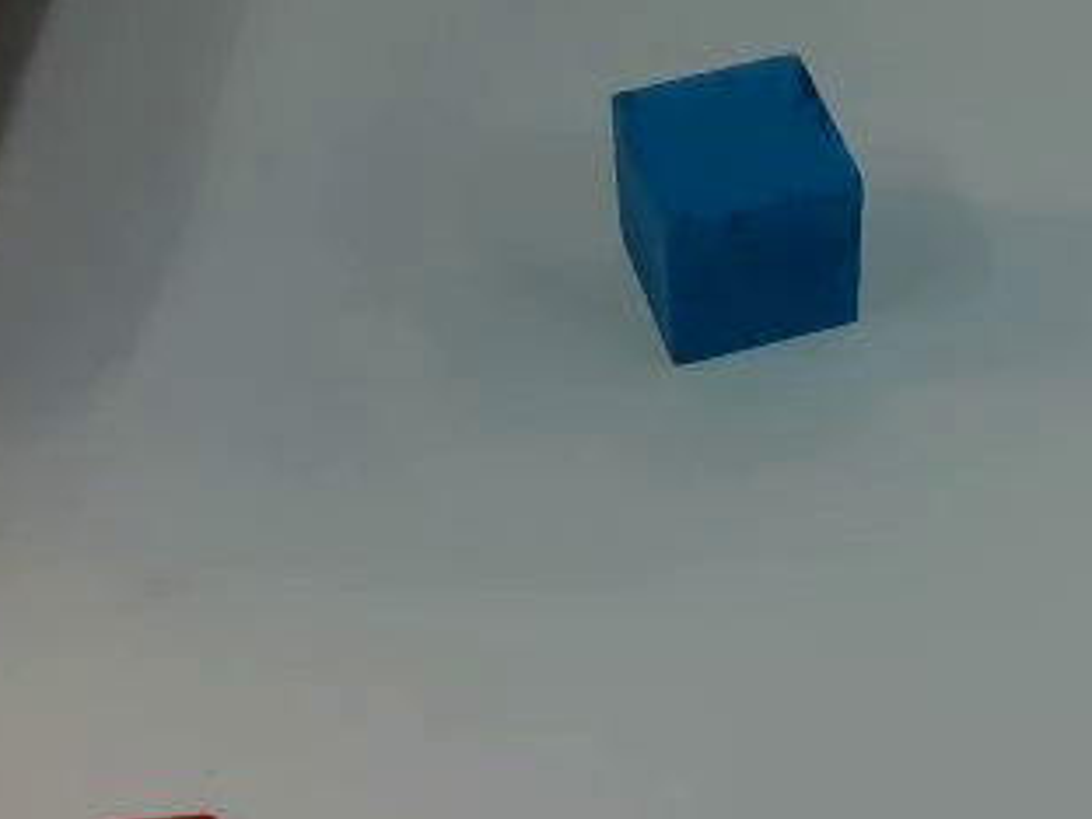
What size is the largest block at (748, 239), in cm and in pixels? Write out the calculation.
Real span ≈ 6.9 cm
Edge pixels: (710, 72), (773, 345)
Span in the image = √((773 − 710)² + (345 − 72)²) = 280 px
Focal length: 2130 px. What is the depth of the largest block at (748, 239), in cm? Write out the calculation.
Depth = focal length × real span ÷ span in the image = 2130 × 6.9 ÷ 280 = 52.5 cm
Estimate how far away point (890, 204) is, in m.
0.568
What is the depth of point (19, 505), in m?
0.506
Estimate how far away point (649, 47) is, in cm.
61.3
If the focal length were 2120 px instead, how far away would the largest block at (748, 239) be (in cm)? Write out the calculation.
Depth = focal length × real span ÷ span in the image = 2120 × 6.9 ÷ 280 = 52.2 cm
